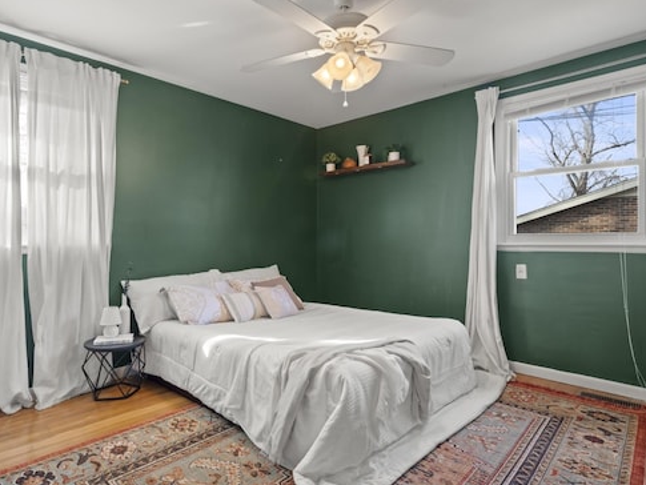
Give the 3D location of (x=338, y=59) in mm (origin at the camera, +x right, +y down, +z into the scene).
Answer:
(83, -1050, 2400)

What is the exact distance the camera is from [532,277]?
11.8ft

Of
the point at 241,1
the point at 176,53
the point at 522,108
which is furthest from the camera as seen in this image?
the point at 522,108

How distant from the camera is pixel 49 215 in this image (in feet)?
8.99

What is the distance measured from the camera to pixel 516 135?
12.2 ft

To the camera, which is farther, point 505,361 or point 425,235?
point 425,235

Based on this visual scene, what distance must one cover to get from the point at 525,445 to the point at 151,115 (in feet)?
11.9

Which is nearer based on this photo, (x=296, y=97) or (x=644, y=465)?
(x=644, y=465)

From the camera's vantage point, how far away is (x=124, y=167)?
3274mm

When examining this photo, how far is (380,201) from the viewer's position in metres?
4.51

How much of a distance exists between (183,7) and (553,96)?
2908mm

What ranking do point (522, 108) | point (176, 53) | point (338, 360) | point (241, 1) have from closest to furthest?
point (338, 360) → point (241, 1) → point (176, 53) → point (522, 108)

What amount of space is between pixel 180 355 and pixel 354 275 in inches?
95.1

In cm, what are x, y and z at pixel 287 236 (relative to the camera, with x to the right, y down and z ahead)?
(-43, -6, 472)

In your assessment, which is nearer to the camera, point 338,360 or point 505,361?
point 338,360

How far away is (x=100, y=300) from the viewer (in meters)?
2.97

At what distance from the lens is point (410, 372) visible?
2.28m

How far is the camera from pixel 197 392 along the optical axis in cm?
260

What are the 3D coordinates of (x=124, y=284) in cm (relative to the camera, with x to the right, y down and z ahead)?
(-163, 34, 320)

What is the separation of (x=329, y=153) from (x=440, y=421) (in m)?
3.18

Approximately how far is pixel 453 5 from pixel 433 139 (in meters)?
1.62

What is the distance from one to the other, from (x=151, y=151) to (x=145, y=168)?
0.16 meters

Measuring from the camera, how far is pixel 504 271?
12.2 ft
